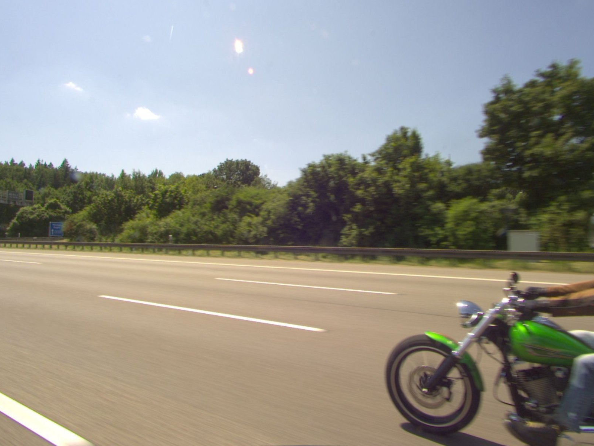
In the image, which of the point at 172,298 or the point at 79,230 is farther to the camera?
the point at 79,230

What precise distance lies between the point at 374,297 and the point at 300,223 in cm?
1960

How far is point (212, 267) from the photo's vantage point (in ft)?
50.4

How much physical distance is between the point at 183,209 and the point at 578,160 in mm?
32669

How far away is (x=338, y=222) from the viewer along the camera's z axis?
85.1ft

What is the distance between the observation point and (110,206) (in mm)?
41562

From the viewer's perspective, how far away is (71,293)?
9093 mm

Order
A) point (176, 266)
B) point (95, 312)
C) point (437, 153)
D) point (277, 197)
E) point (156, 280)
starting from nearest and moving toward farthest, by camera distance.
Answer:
point (95, 312)
point (156, 280)
point (176, 266)
point (437, 153)
point (277, 197)

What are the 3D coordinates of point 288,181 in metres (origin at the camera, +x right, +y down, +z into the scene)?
(-0.67, -3.08, 28.51)

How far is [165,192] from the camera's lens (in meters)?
37.7

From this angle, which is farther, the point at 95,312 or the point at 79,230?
the point at 79,230

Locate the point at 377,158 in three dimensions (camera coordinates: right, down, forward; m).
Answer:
(5.54, -4.20, 24.97)

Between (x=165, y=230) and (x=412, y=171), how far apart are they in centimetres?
2278

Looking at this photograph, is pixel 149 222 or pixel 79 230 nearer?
pixel 149 222

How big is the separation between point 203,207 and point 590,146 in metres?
28.2

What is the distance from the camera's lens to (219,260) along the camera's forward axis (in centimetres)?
1913

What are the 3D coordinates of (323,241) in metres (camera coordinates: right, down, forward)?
(1.84, 1.27, 25.55)

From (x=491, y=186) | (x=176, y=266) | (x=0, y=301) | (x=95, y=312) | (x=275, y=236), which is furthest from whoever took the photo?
(x=275, y=236)

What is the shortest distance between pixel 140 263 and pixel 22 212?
63.9 meters

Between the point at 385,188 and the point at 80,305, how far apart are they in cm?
1797

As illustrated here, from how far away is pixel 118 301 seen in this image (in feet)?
26.2

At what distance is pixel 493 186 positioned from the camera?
22.3m

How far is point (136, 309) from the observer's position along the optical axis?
716 centimetres
